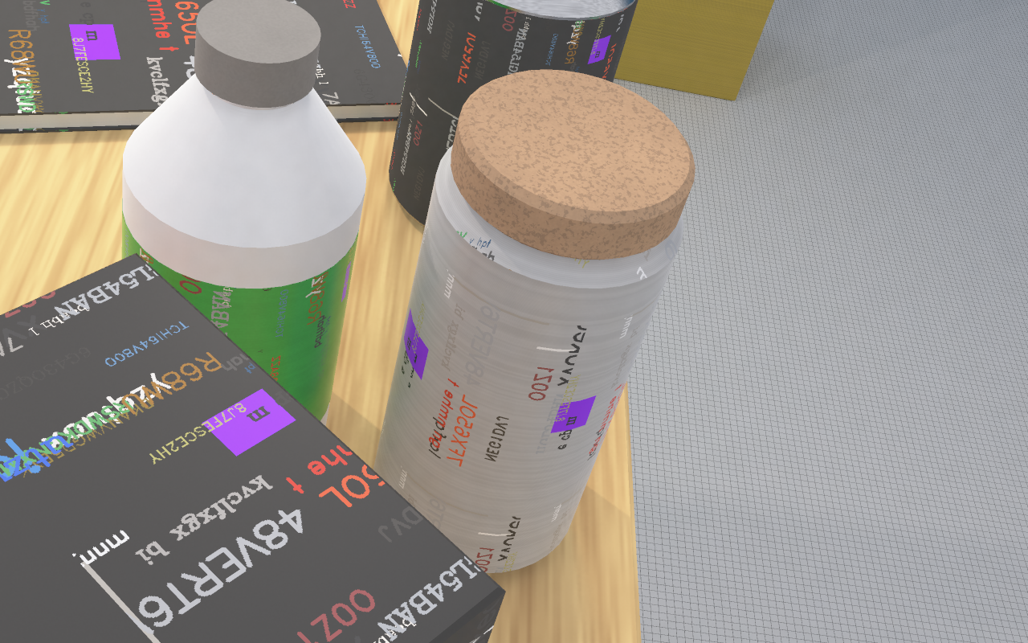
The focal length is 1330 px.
From the lens, the jar seen at (x=530, y=306) is about 31.8 cm away.
The bottle seen at (x=252, y=194) has a depth from the camera of 33.1 cm.
The spot at (x=684, y=248) and the spot at (x=509, y=129) differ in depth, and the closer of them is the spot at (x=509, y=129).
The camera is separated from the spot at (x=426, y=231) by 33.9 cm.
The distance between the lens and the spot at (x=238, y=609) is 15.3 cm.
